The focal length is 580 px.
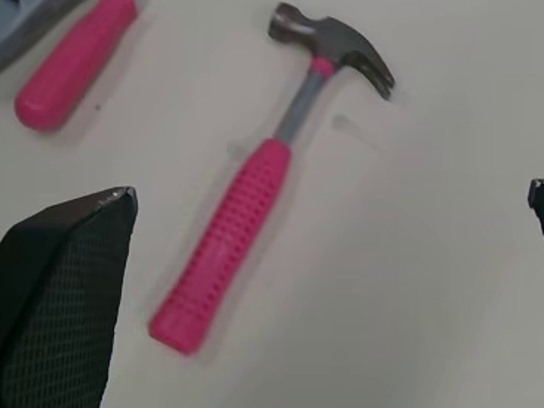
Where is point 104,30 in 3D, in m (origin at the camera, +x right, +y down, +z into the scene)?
(-0.087, -0.089, 0.292)

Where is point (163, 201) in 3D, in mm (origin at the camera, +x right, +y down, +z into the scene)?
(-52, -2, 279)

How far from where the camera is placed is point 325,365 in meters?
0.259

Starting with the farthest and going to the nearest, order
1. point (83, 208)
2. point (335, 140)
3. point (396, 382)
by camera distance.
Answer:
point (335, 140), point (396, 382), point (83, 208)

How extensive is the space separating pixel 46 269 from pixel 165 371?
7.74 inches

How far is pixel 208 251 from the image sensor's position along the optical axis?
10.08 inches

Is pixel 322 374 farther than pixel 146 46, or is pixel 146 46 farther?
pixel 146 46

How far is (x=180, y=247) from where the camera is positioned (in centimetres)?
27.1

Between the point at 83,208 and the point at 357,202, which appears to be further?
the point at 357,202

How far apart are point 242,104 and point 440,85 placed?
11.0 centimetres

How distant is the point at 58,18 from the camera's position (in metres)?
0.312

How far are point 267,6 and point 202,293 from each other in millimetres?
171

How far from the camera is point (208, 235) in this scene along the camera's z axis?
0.850 ft

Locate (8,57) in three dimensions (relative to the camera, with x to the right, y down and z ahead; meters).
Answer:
(-0.140, -0.078, 0.301)

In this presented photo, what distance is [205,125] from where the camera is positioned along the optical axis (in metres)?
0.296

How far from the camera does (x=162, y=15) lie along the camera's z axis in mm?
321

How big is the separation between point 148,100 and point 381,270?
0.145 meters

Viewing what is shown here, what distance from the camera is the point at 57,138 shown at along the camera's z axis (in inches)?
11.32

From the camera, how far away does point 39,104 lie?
0.271 m

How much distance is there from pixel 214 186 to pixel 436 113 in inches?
4.92

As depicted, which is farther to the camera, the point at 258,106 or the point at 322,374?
the point at 258,106

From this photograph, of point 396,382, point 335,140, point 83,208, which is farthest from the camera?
point 335,140

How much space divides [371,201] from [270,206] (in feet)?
0.176
